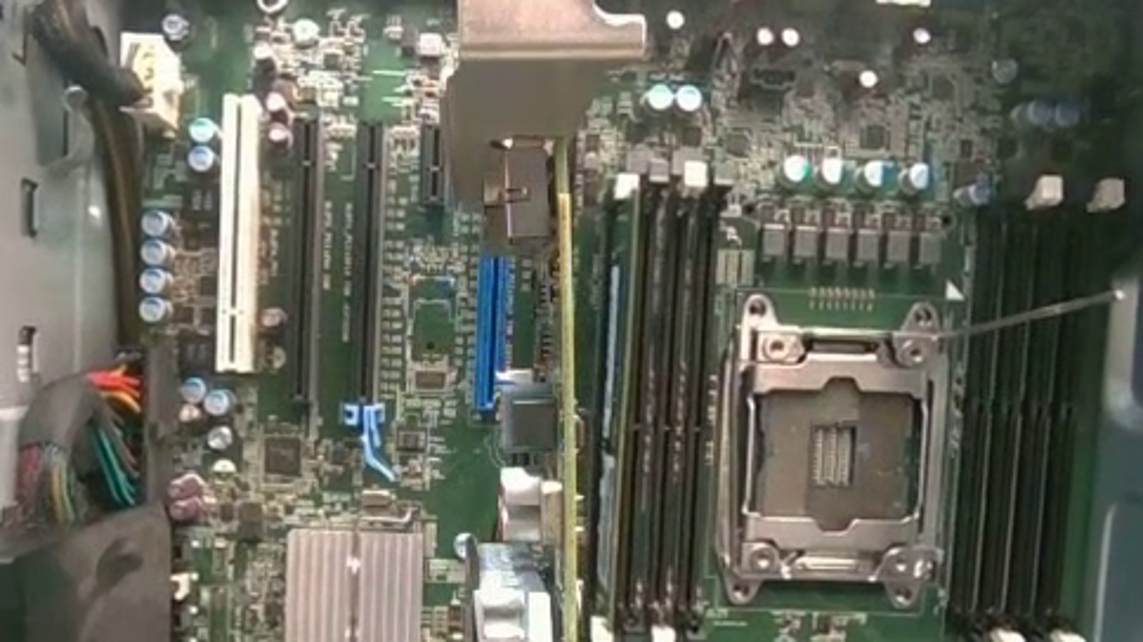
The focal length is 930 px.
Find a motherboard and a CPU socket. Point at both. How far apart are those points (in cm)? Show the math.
Motherboard: at (837, 489), depth ≈ 30.9 cm
CPU socket: at (837, 414), depth ≈ 30.7 cm
Difference across the image ≈ 2.5 cm
Depth difference = 30.9 − 30.7 = 0.2 cm
Distance = √(difference across the image² + depth difference²) = √(2.5² + 0.2²) = 2.5 cm
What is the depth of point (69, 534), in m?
0.22
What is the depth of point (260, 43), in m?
0.29
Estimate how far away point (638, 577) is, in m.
0.31
